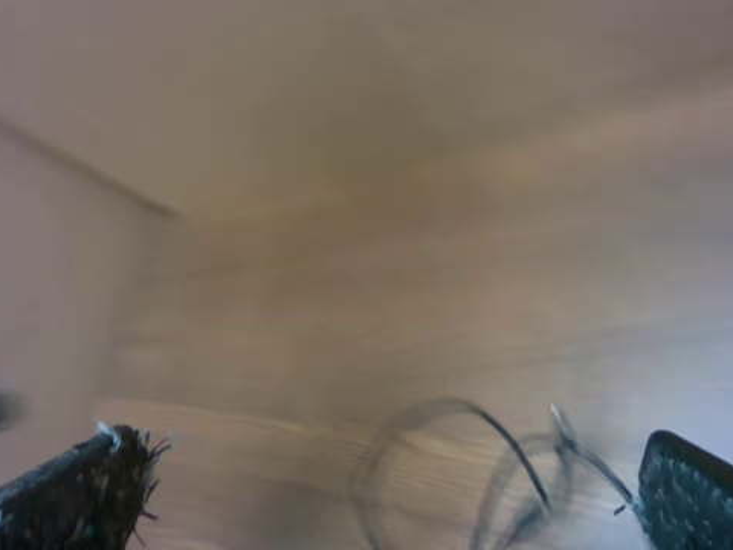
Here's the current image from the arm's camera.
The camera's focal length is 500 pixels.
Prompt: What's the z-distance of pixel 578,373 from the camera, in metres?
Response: 0.448 m

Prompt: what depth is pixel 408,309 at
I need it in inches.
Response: 23.6 in

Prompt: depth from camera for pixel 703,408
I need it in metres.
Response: 0.377 m

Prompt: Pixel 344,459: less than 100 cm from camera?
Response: yes

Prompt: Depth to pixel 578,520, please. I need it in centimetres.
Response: 40.5 cm

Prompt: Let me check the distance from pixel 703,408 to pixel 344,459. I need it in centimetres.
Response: 37.0 cm

